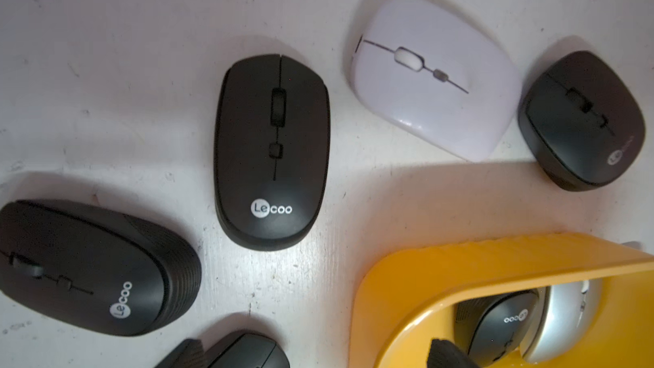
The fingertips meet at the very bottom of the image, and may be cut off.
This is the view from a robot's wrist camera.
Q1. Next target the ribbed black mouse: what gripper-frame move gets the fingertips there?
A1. Left: 10.8 centimeters / up: 0.5 centimeters / forward: 3.9 centimeters.

